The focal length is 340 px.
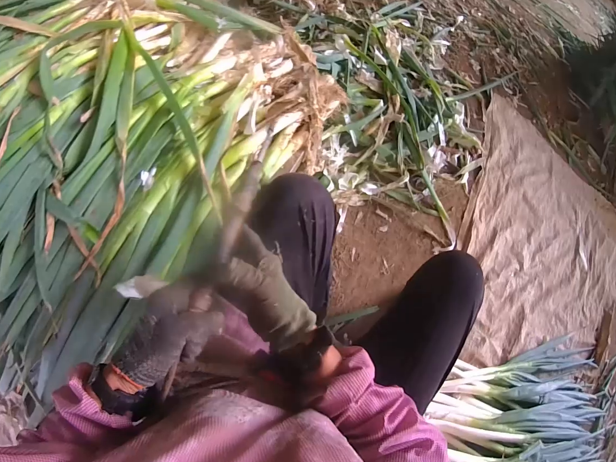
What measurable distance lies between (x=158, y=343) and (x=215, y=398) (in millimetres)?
94

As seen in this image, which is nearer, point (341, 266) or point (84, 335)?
point (84, 335)

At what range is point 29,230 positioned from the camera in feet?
1.171

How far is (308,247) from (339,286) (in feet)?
1.503

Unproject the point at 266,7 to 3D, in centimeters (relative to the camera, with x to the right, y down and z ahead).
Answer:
(-12.4, -95.4, 119.7)

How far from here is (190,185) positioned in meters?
0.508

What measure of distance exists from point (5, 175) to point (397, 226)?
97.9 cm

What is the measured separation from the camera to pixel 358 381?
13.24 inches

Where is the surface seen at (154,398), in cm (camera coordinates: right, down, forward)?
(-17.0, 20.3, 33.0)

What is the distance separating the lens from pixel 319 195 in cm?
53.1

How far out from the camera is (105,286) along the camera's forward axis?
0.439 meters

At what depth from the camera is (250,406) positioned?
31.4cm

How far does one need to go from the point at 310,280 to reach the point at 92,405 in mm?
350

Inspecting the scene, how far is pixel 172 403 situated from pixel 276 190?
33.7 centimetres

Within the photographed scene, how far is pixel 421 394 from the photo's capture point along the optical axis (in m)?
0.455

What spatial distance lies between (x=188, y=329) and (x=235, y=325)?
15.0cm

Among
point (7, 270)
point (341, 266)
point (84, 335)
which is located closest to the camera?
point (7, 270)

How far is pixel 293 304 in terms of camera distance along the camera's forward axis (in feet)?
1.177

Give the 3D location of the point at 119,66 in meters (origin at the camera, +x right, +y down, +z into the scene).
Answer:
(-0.297, -0.276, 0.437)

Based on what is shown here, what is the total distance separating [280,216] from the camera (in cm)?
50.3

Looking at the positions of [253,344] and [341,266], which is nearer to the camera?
[253,344]

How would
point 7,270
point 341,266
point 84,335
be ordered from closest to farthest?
point 7,270 < point 84,335 < point 341,266
